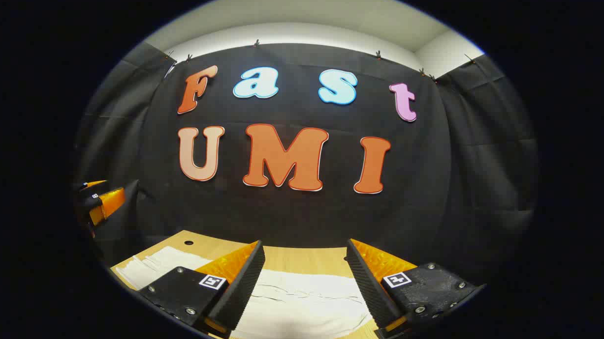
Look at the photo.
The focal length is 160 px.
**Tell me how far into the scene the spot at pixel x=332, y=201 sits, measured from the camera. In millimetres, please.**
That's 692 millimetres.

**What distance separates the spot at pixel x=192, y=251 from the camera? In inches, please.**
Roughly 19.5 inches.

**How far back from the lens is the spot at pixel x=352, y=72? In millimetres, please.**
Somewhere near 644 millimetres.

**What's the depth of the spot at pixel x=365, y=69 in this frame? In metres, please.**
Around 0.642 metres.

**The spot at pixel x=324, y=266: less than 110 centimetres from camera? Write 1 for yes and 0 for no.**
1

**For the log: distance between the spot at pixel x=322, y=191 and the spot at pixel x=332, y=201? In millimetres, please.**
About 74 millimetres.

